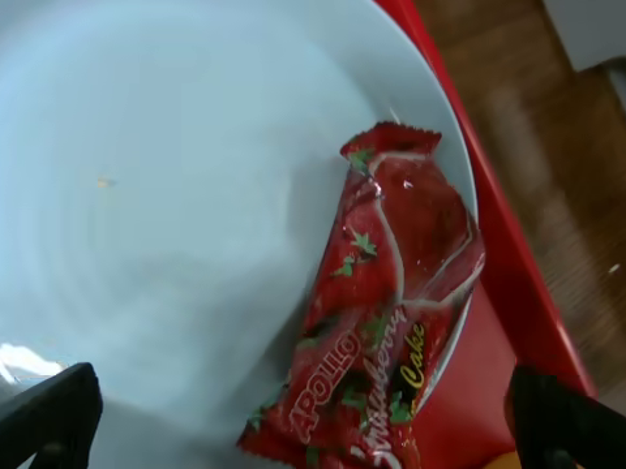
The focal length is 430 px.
the surface at (312,327) range from camera: 13.8 centimetres
the surface at (8,448) vs the surface at (68,74) nearer: the surface at (8,448)
camera depth of the surface at (411,107): 15.6 centimetres
nearer item, the surface at (518,378) vs the surface at (359,314): the surface at (518,378)
the surface at (266,184) z-depth: 15.1 centimetres
d(the surface at (266,184), the surface at (411,107)): 6.0 centimetres
